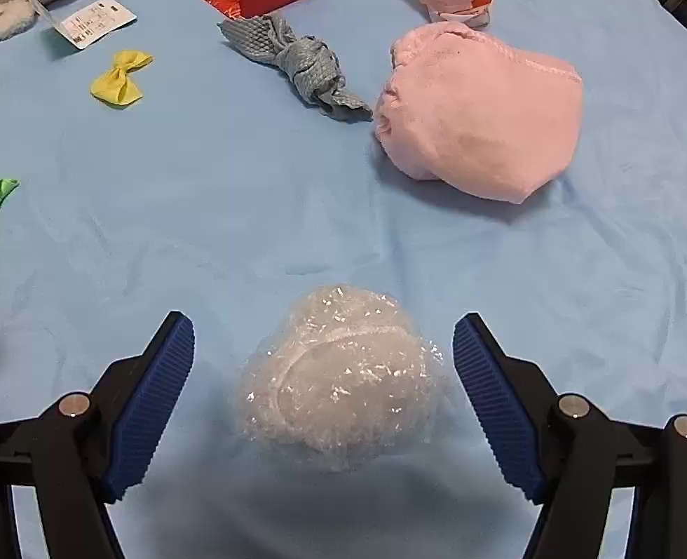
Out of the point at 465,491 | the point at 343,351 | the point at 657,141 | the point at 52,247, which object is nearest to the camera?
the point at 343,351

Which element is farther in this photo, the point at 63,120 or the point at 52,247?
the point at 63,120

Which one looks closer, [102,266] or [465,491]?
[465,491]

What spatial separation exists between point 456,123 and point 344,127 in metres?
0.08

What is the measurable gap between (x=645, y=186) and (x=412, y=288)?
19.2 centimetres

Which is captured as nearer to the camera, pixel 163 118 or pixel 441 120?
pixel 441 120

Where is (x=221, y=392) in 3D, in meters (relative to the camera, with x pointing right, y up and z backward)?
(-0.053, -0.051, -0.181)

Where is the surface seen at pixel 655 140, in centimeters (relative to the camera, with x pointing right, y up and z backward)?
(25.2, 9.8, -26.5)

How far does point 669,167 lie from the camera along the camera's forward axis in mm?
253

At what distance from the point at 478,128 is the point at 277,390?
151 millimetres

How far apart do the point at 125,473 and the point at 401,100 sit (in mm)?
192

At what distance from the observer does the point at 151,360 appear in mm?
94

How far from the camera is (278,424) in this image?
13.0 cm

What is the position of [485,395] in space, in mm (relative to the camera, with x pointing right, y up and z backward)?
(35, -29, -100)

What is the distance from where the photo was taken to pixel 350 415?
132 mm

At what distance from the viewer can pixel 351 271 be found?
0.698ft

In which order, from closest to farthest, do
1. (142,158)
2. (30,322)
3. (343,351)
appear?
(343,351), (30,322), (142,158)

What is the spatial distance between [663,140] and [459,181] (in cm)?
21.7

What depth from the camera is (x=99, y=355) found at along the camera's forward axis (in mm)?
183

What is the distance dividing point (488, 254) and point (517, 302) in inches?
1.19

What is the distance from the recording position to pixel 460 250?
219 millimetres

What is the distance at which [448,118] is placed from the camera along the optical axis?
7.71 inches

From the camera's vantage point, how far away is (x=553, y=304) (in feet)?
0.68
